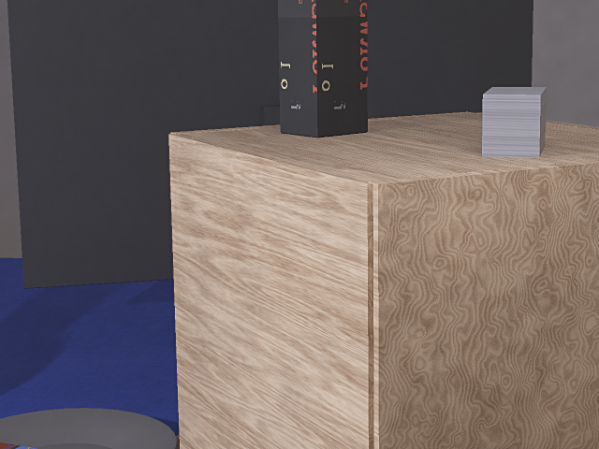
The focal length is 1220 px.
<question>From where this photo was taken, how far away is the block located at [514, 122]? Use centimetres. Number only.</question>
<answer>73.0</answer>
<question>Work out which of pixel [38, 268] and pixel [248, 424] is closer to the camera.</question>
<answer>pixel [248, 424]</answer>
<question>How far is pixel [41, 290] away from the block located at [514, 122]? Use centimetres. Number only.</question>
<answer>109.4</answer>
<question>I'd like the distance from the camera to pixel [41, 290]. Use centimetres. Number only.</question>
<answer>169.8</answer>
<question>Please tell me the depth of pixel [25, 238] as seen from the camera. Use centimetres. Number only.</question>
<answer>131.8</answer>
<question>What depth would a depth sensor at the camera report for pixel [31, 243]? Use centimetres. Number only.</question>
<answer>132.1</answer>
